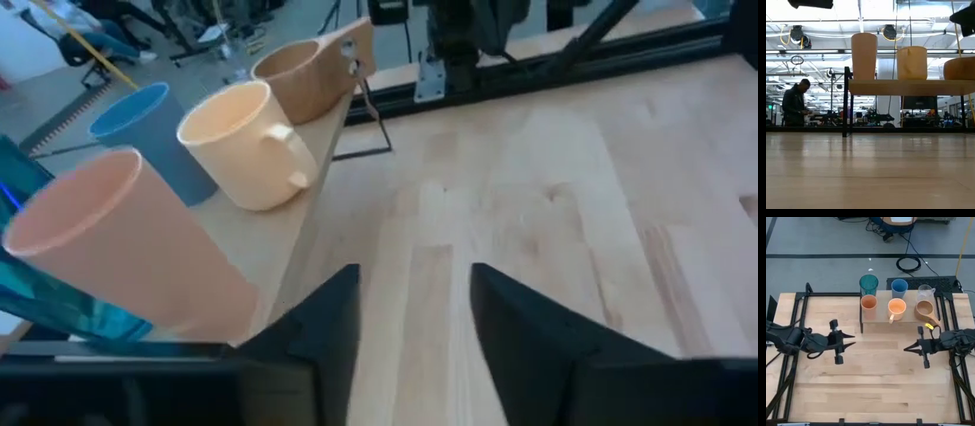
(1) Relative to the gripper's current aim, how far over and up or down is the front-row cups at 243,142? No need to be exact. Tell me briefly.
Solution: Move 0.12 m to the left and 0.01 m up.
(2) The front-row cups at 243,142: how far in front of the fingers, along the direction the hand points? No need to be exact. Tell me briefly.
Solution: 0.20 m along the approach axis.
